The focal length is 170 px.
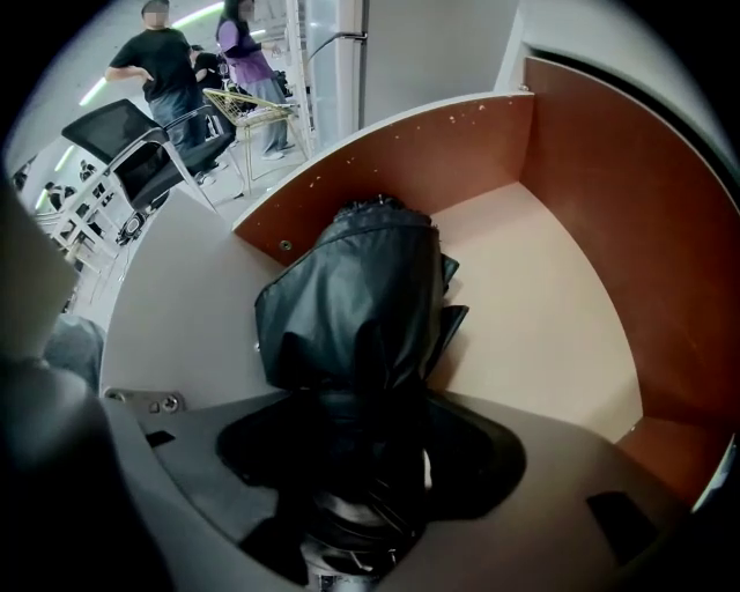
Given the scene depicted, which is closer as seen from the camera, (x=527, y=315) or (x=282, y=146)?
(x=527, y=315)

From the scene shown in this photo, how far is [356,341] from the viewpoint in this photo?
69 mm

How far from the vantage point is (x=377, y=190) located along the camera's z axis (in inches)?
4.53

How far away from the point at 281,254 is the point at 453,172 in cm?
15.9

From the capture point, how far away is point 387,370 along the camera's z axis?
7.1 cm

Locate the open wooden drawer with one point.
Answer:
(578, 175)

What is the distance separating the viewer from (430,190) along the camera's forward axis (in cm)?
12.3

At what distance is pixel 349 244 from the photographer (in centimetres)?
7.6

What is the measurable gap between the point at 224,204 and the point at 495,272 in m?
1.444

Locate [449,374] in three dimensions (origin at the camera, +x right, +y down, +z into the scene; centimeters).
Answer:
(5.6, 5.0, 10.9)

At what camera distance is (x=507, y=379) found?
94 millimetres

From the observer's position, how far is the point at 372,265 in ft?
0.239

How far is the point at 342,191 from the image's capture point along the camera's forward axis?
110 millimetres

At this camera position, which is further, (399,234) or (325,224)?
(325,224)

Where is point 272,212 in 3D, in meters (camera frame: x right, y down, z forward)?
(-0.068, -0.063, 0.108)

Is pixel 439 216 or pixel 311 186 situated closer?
pixel 311 186

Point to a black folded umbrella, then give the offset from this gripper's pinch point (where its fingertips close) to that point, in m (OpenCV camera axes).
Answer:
(346, 300), offset (-0.002, -0.053, -0.034)

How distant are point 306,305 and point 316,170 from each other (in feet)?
0.284
